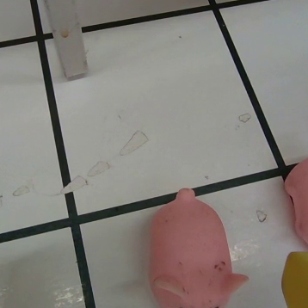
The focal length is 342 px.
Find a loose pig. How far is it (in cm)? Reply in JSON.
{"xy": [191, 267], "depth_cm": 11.9}
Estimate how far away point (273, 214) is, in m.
0.152
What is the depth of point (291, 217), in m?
0.152
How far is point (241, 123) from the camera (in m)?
0.168
